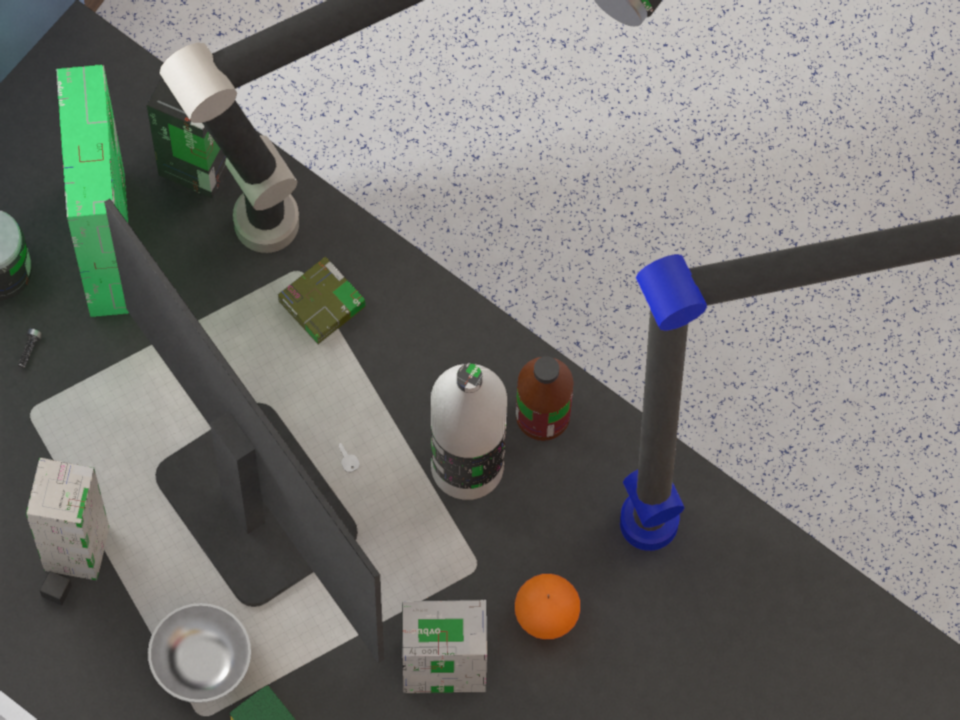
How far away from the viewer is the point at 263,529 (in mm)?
4558

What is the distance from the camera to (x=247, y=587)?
453.3cm

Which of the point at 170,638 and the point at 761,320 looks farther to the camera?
the point at 761,320

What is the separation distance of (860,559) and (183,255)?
1193 mm

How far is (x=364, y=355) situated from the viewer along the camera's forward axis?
15.253 ft

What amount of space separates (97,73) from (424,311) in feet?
1.722

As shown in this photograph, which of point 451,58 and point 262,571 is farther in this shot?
point 451,58

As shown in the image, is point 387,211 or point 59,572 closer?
point 59,572

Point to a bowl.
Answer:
[199, 653]

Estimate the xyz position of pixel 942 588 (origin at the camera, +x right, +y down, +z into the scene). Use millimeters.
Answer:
(651, 321, 5342)

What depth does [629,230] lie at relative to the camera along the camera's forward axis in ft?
18.137

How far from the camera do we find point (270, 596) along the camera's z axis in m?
4.529

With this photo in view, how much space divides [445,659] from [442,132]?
138.9 cm

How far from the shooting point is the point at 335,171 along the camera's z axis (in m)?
5.556

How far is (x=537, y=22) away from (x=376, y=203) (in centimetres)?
37.7

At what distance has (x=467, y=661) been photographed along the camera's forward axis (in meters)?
4.378

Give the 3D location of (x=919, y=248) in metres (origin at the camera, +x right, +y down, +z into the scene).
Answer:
(0.456, -0.116, 3.942)

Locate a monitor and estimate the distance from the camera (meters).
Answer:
(245, 467), 4.343 meters

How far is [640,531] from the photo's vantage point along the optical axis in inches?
178.61
